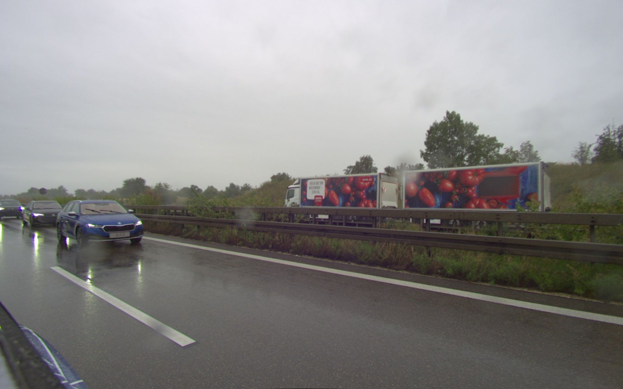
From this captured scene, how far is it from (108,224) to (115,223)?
0.20 m

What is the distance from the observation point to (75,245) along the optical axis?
1022 cm

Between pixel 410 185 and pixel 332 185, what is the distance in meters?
5.93

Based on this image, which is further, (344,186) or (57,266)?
(344,186)

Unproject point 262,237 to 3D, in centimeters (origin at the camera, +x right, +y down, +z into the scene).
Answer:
(-135, 131, 998)

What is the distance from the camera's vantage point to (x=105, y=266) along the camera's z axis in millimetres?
10073

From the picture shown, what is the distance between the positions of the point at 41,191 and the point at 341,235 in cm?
4384

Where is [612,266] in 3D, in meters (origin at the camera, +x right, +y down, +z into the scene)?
(4.62, 1.07, 4.89)

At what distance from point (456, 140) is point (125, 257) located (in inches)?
1937

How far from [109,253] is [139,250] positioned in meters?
1.09

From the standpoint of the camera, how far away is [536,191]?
16.0m

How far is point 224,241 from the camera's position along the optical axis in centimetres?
1051

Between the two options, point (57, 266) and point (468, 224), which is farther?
point (468, 224)

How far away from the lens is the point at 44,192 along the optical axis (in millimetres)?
38203

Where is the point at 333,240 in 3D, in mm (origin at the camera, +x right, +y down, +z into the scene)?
(667, 1125, 8036)

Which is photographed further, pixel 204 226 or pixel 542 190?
pixel 542 190

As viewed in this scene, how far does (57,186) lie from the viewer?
751 inches

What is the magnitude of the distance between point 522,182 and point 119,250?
18.2 m

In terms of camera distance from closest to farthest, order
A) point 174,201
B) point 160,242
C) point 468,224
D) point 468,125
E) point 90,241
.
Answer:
point 468,224 → point 90,241 → point 160,242 → point 468,125 → point 174,201

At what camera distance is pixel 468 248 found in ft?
20.0

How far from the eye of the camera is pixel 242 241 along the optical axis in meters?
10.5

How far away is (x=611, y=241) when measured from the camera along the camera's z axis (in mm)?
5561

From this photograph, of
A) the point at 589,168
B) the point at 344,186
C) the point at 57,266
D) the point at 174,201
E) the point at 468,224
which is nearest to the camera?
the point at 57,266
